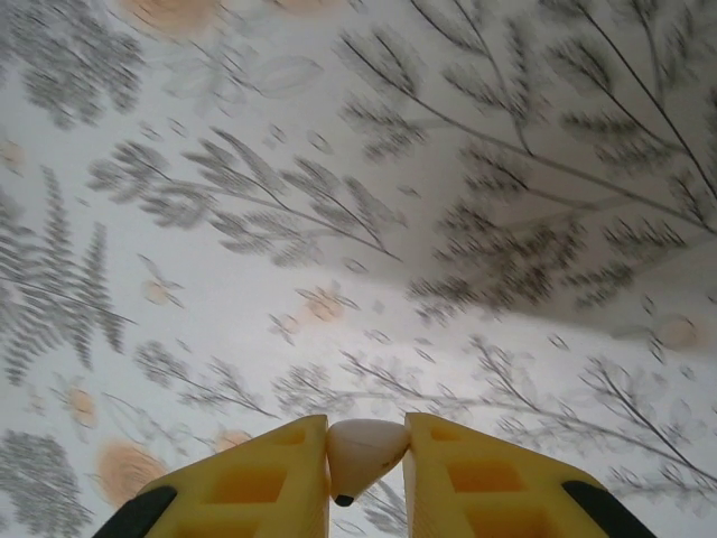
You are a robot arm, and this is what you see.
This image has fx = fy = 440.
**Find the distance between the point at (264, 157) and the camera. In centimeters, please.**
Somewhere near 13.1 cm.

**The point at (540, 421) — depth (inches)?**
About 5.0 in.

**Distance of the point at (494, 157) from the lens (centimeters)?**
Roughly 11.3 cm from the viewpoint.

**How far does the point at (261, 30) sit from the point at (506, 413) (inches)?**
Approximately 5.2 in.

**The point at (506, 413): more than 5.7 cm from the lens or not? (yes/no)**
yes

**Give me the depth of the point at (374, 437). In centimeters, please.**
Estimated at 8.6 cm.

